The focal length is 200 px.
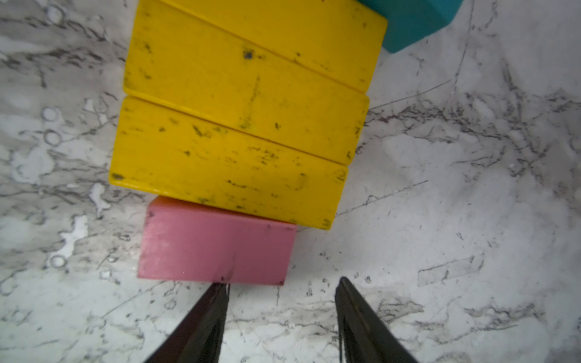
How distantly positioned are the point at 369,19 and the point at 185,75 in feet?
0.246

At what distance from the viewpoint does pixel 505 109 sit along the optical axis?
12.9cm

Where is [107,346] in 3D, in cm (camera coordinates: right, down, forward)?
(-8.1, 7.3, 9.4)

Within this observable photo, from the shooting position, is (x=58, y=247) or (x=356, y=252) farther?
(x=356, y=252)

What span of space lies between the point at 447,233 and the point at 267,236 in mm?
125

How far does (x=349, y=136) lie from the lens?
8.9 cm

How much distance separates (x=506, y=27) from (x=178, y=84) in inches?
7.10

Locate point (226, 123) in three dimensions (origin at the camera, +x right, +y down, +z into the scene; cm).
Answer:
(-2.1, -1.9, 7.6)

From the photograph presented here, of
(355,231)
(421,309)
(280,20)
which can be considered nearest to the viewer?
(280,20)

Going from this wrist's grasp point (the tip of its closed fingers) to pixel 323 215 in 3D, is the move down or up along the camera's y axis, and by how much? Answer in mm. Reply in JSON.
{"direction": "up", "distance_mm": 34}

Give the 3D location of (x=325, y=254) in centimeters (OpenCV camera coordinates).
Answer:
(2.4, 4.0, 11.4)

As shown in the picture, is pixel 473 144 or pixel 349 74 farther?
pixel 473 144

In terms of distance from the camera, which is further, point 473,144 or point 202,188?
point 473,144

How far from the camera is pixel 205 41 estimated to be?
7.0cm

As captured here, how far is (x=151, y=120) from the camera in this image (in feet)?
0.231

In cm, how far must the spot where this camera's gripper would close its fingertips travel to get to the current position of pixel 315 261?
2.6

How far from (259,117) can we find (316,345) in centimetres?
12.8

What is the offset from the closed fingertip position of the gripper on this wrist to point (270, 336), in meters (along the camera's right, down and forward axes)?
(-0.008, 0.033, 0.019)

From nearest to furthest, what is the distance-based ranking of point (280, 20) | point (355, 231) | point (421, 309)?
point (280, 20), point (355, 231), point (421, 309)

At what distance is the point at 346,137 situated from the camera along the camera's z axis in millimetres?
88

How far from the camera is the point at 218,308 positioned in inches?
3.31

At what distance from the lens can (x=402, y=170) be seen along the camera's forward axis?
0.118 meters

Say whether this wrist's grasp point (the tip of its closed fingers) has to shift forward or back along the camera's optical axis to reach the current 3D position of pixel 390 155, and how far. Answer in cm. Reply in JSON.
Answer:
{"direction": "forward", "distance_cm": 1.9}

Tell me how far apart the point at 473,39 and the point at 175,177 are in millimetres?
168

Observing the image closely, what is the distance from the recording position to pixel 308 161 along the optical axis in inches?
3.41

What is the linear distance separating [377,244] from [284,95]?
0.097 meters

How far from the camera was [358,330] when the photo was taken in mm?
70
